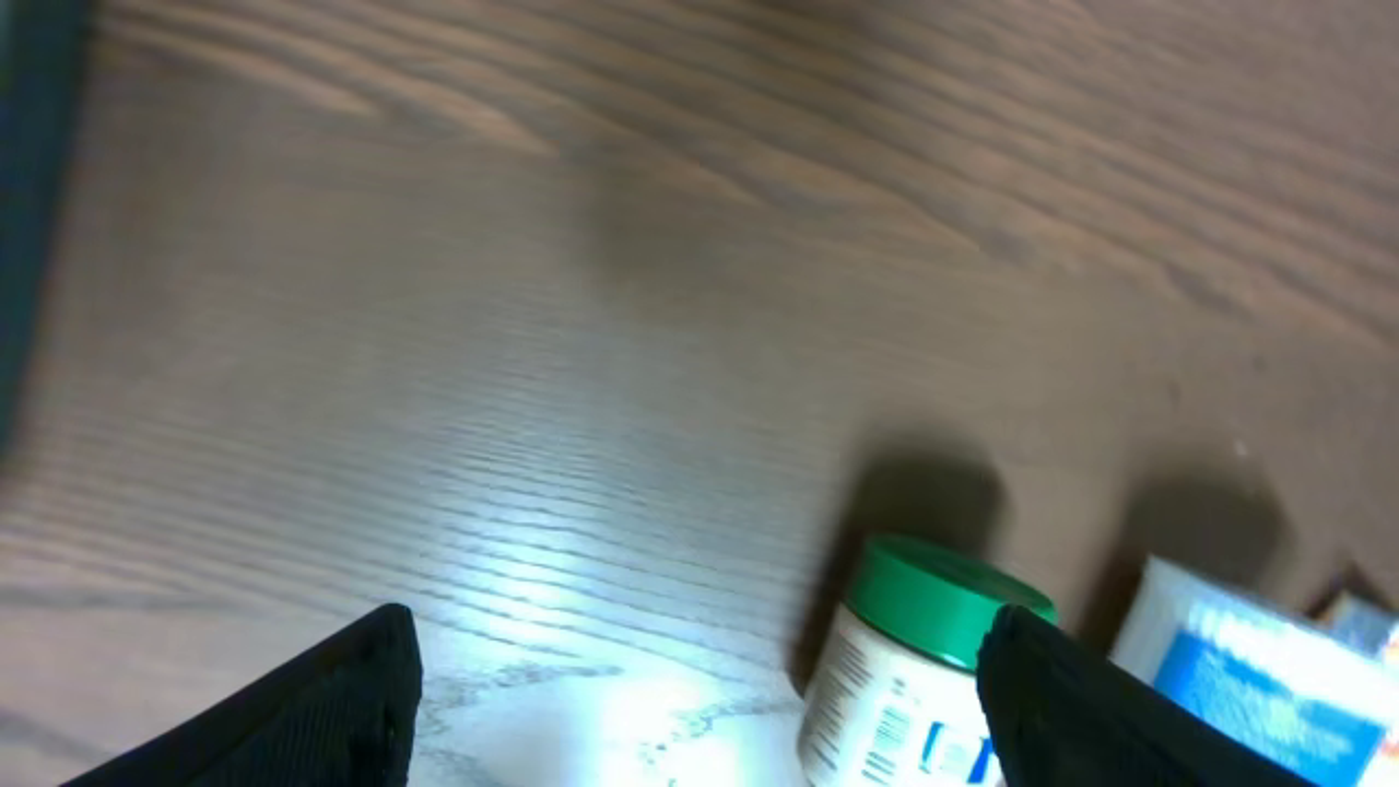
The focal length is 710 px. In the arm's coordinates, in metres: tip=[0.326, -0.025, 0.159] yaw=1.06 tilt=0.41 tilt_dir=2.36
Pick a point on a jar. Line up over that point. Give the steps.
Jar: pixel (897, 733)
Going straight down, the gripper lands at: (648, 454)
Gap right in the picture ≈ 0.074 m
Gap up in the picture ≈ -0.078 m
Picture right, in the arm's axes = (cos(yaw), sin(yaw)) = (cos(1.06), sin(1.06)) = (0.489, 0.872)
Picture up, in the arm's axes = (-sin(yaw), cos(yaw)) = (-0.872, 0.489)
Move = gap right × picture right + gap up × picture up = 0.074 × (0.489, 0.872) + (-0.078) × (-0.872, 0.489) = (0.104, 0.026) m
Target = tip + move = (0.326, -0.025) + (0.104, 0.026) = (0.430, 0.001) m
Distance to move = √(0.104² + 0.026²) = 0.107 m
Lined up to begin with (within 0.02 m)? 0.107 ≥ 0.02, so no
